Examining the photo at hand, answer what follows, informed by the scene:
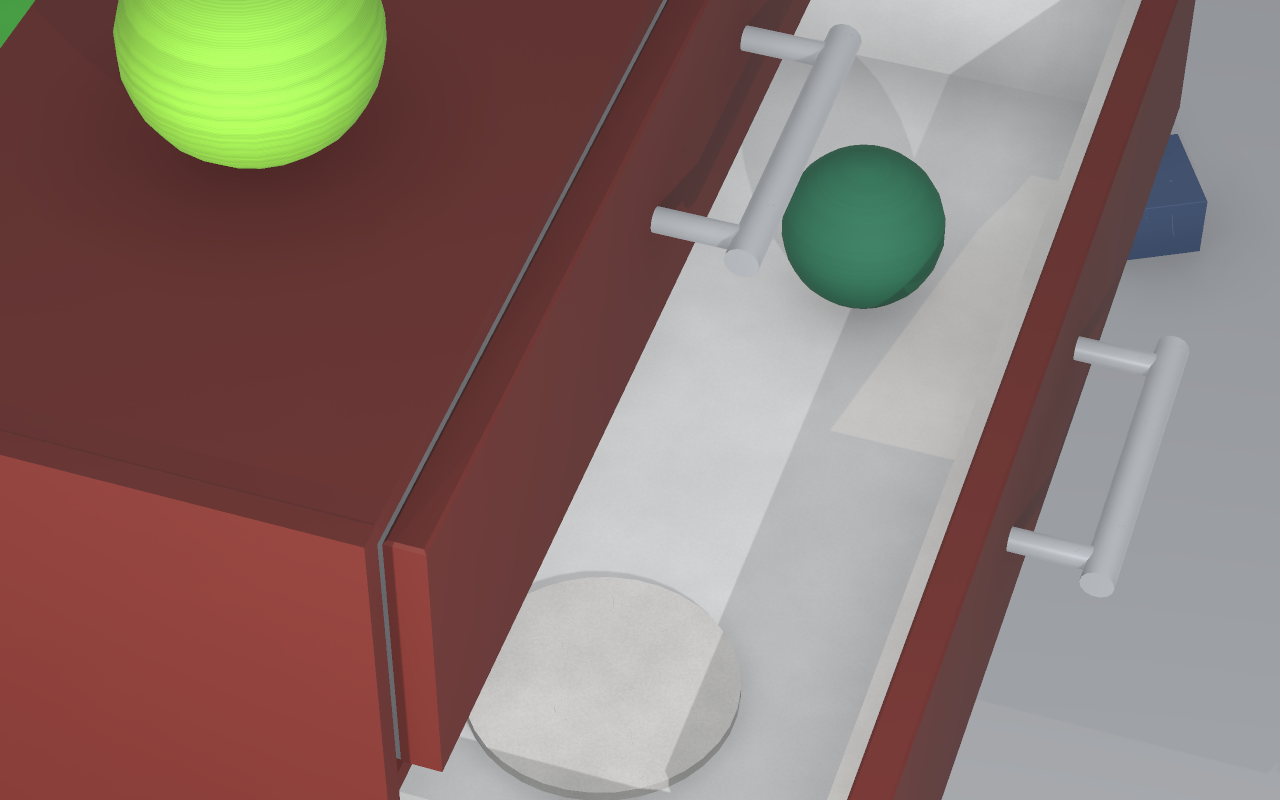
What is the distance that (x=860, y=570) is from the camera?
3.584 ft

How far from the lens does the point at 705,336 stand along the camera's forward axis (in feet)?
3.833

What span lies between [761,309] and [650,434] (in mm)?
72

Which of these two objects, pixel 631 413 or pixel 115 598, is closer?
pixel 115 598

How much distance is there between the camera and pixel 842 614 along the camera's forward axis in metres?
1.079

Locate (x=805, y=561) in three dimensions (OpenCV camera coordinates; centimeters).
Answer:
(5.4, 5.3, 109.5)

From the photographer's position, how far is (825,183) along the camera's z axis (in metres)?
1.145

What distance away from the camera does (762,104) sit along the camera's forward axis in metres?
1.254

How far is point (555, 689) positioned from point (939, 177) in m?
0.279

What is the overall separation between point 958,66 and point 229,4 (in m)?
0.442

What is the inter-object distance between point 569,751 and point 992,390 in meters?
0.173

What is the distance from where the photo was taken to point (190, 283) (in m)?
0.900

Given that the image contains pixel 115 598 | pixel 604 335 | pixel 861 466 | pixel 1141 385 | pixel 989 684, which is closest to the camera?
pixel 115 598

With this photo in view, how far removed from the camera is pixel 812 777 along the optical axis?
1.033m

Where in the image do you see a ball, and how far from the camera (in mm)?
[864, 226], 1137 mm

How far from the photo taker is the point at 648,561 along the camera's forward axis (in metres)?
1.095

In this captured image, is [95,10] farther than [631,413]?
No

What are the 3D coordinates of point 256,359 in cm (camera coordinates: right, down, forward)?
(-10.0, -1.1, 88.0)
